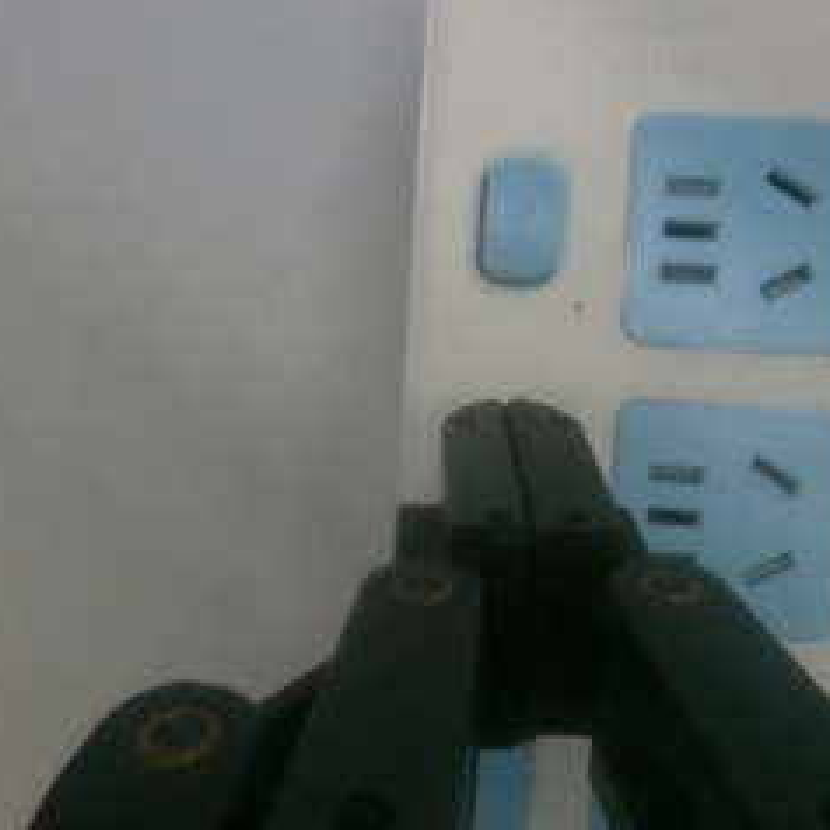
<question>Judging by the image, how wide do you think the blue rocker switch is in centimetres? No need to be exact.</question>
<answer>1</answer>
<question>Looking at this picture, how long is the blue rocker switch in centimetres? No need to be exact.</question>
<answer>2</answer>
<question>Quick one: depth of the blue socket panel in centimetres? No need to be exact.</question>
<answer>11</answer>
